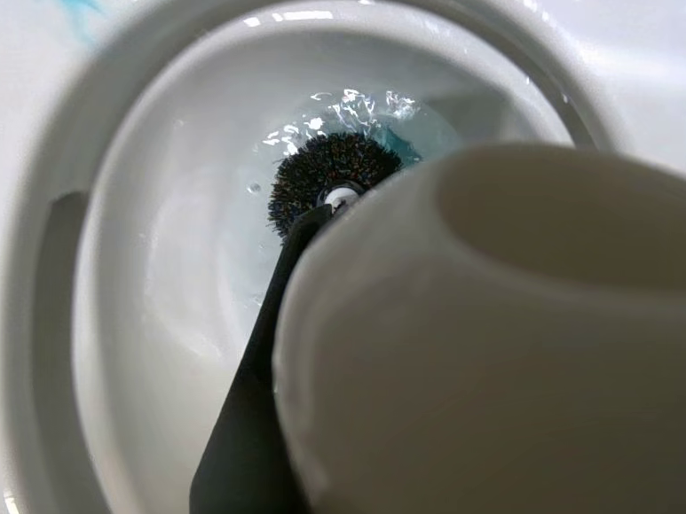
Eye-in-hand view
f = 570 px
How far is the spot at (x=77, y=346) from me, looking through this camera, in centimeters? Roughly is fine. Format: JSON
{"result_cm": 32}
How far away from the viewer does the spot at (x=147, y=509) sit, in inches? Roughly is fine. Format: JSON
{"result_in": 14}
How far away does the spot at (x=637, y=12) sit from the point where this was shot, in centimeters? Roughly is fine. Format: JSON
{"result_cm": 20}
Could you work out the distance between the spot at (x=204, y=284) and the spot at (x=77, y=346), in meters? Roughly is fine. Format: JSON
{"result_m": 0.09}
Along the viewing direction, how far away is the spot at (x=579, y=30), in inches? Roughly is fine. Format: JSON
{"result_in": 8}
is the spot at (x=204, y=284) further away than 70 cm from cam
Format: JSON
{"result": false}
